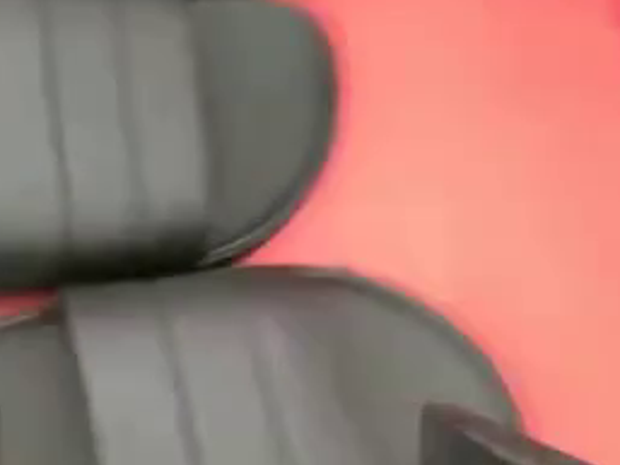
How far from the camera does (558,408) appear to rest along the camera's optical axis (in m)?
0.300

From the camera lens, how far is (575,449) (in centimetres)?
29.8

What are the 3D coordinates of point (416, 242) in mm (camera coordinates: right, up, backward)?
(37, -4, -300)

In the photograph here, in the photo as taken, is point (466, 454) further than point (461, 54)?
No

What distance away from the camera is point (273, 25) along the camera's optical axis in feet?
0.920

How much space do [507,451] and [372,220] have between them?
0.680 feet

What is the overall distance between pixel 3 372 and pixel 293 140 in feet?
0.406

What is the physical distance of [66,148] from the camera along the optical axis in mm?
216

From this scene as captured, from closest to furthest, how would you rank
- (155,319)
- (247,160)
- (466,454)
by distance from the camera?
(466,454) < (155,319) < (247,160)

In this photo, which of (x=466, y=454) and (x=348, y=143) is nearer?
(x=466, y=454)

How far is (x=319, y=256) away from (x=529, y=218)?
81 mm

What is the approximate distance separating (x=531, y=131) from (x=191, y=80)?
0.467ft

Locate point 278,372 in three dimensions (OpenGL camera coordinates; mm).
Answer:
(-9, -40, -224)

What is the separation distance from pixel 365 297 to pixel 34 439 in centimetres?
11.7

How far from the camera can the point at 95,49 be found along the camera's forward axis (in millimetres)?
227

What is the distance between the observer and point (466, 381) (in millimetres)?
269

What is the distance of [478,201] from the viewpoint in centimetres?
31.0

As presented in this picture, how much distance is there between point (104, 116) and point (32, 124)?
0.022 metres

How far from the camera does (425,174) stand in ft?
1.008

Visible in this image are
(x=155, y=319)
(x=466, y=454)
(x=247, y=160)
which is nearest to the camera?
(x=466, y=454)

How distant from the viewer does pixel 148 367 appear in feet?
0.684

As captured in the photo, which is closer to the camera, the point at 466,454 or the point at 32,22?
the point at 466,454

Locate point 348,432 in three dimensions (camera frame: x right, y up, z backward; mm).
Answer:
(11, -58, -232)
